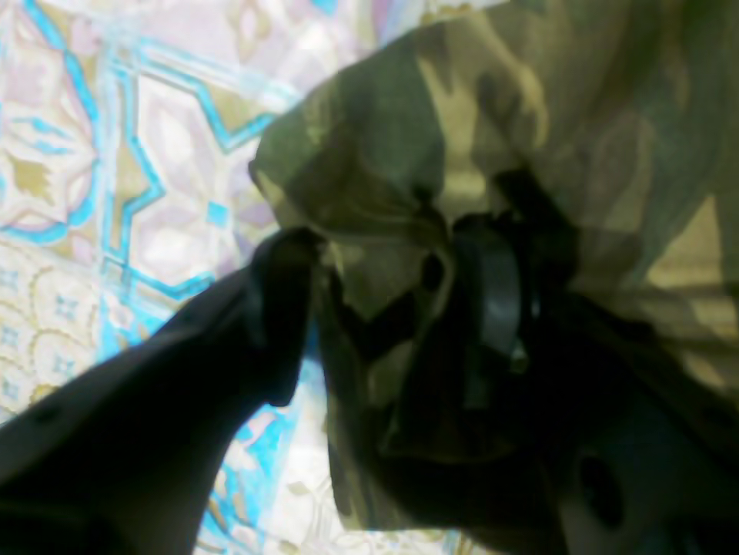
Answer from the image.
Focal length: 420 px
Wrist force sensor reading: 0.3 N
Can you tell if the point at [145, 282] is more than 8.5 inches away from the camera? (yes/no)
no

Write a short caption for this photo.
Gripper over crumpled camouflage fabric

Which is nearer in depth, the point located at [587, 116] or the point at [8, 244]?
the point located at [587, 116]

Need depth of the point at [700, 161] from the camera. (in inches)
3 inches

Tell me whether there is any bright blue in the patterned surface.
Yes, the patterned surface has bright blue lines and shapes.

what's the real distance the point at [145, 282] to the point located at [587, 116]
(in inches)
6 inches

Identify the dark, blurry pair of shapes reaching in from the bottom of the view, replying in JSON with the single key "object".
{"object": "gripper fingers"}

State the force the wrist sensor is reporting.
0.3 N

